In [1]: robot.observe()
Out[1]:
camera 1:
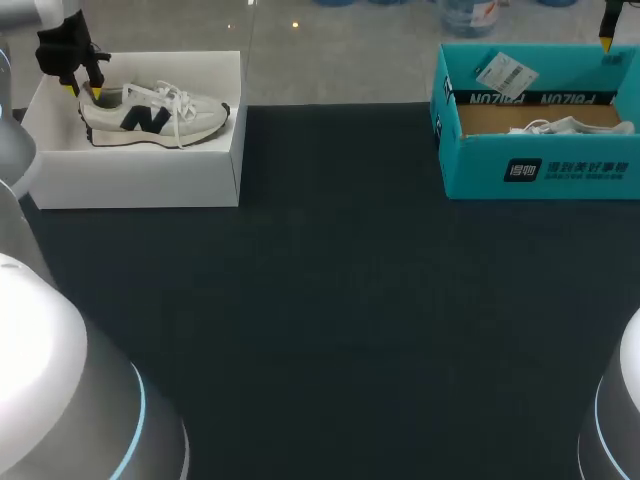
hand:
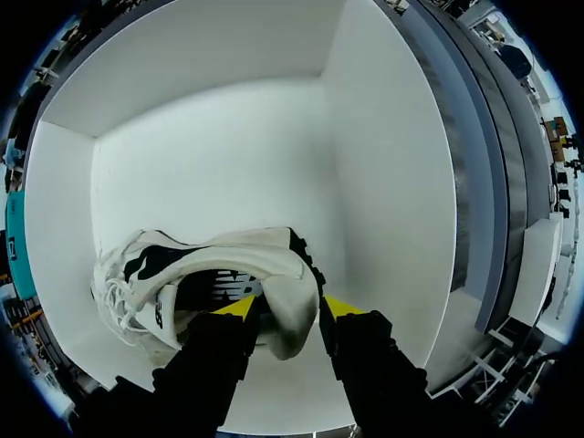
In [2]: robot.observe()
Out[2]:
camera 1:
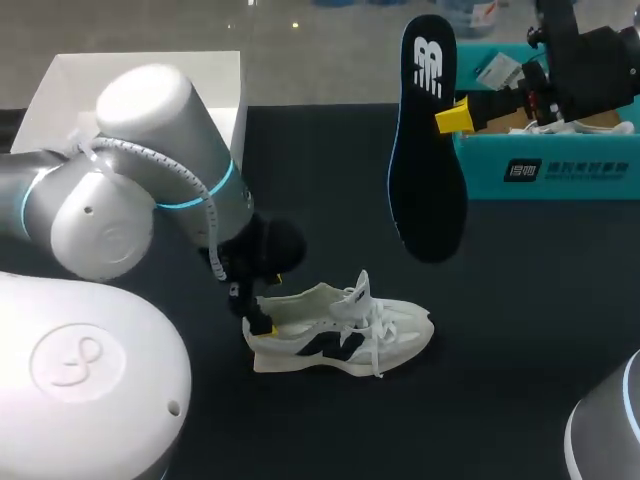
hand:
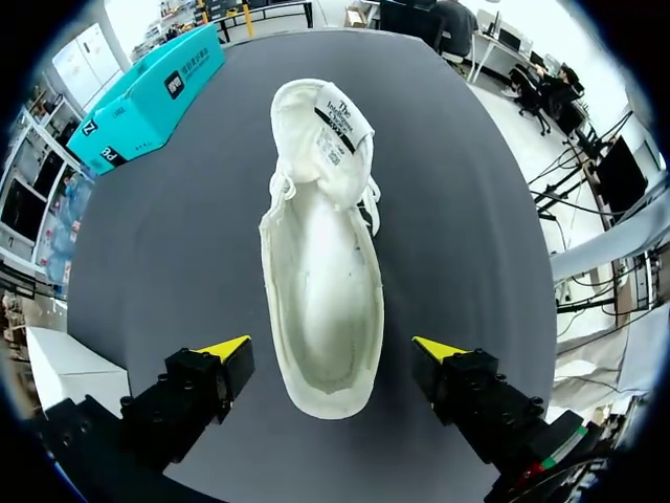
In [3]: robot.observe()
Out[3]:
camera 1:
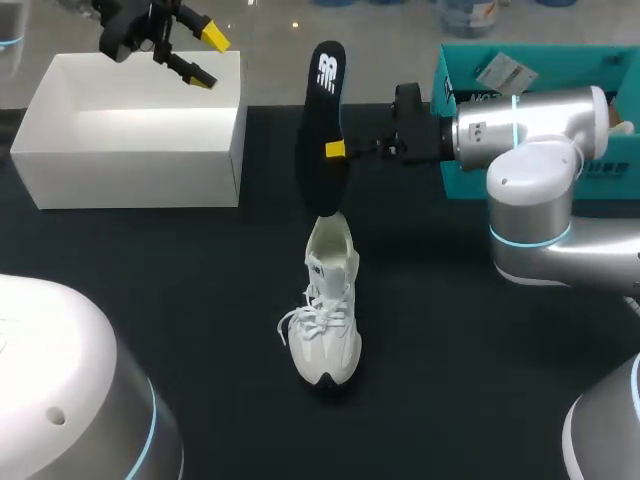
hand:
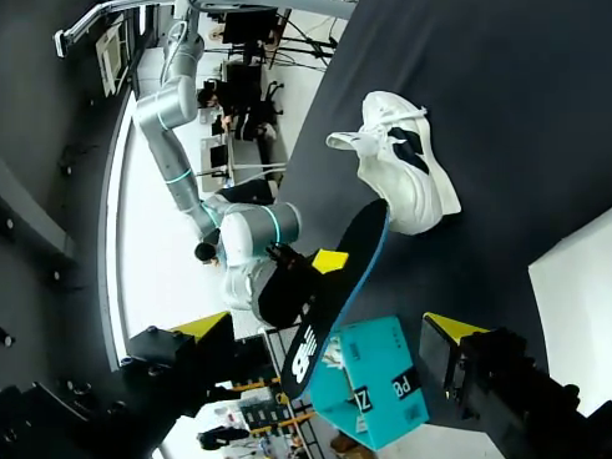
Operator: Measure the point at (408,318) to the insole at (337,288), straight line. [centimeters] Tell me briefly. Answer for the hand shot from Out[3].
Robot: Roughly 32.8 cm.
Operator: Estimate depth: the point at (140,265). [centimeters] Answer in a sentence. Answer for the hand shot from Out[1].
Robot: I'd estimate 13.2 cm.
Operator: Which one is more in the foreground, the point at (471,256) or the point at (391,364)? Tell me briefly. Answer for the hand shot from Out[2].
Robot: The point at (391,364).
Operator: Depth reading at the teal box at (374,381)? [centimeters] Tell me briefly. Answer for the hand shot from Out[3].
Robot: Estimated at 46.6 cm.
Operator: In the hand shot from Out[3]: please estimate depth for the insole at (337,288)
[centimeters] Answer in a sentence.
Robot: The camera is 27.2 cm from the insole at (337,288).
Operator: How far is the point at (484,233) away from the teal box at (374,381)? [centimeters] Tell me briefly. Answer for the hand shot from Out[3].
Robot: roughly 36.0 cm
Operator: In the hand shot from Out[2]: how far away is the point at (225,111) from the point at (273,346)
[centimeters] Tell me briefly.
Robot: ~40.3 cm
